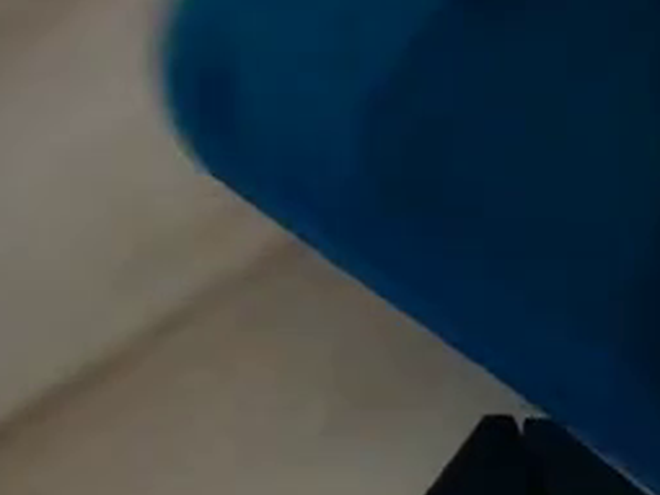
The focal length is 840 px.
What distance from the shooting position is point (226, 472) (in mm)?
184

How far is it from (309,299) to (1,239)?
6.9 centimetres

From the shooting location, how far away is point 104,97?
0.627ft

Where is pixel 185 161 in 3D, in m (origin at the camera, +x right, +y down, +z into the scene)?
(-0.030, -0.018, 0.187)

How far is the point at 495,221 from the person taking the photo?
0.170m

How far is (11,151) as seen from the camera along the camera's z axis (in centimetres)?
19.5

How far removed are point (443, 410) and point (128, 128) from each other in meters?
0.091

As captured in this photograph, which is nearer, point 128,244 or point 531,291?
point 531,291

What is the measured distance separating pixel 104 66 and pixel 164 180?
27mm

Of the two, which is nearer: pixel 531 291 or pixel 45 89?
pixel 531 291

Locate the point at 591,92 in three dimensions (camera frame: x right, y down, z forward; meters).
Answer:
(0.053, -0.032, 0.167)

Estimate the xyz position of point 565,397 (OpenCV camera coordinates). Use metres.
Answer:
(0.047, 0.030, 0.162)

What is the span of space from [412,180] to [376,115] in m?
0.016

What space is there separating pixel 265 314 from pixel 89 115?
0.188ft

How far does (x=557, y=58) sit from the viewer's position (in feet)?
0.556

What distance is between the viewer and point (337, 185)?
6.97 inches

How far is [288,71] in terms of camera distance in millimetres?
174

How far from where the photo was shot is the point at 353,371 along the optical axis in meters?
0.179

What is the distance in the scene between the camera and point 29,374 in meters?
0.193
